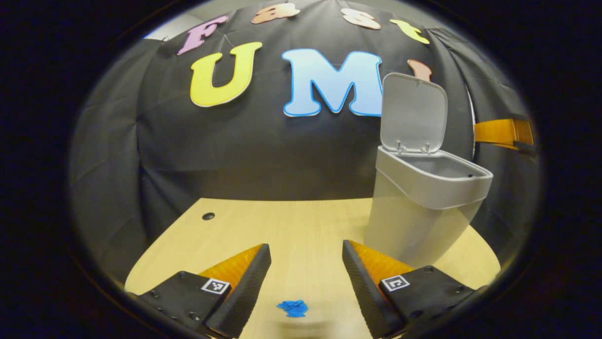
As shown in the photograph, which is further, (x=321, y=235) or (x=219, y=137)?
(x=219, y=137)

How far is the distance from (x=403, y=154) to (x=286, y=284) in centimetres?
47.4

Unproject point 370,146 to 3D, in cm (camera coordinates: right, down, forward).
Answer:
(28.9, -11.1, 60.6)

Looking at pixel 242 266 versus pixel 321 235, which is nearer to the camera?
pixel 242 266

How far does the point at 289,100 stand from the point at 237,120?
9.16 inches

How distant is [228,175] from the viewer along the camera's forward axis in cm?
67.9

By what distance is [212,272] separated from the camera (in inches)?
2.89

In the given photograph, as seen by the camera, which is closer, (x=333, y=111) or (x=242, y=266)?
(x=242, y=266)

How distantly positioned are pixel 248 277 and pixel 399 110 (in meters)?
0.450

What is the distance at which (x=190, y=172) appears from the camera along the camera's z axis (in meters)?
0.682

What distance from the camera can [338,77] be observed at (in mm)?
510

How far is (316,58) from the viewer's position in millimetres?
484

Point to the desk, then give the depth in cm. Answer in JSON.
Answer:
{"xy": [294, 226], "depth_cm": 54.4}

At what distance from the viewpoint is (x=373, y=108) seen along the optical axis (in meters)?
0.545

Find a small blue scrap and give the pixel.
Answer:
(292, 308)

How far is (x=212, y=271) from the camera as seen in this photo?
0.075 meters

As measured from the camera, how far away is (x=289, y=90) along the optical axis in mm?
542

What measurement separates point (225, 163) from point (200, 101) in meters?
0.358

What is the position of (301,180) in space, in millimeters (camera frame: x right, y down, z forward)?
(3, 56, 675)
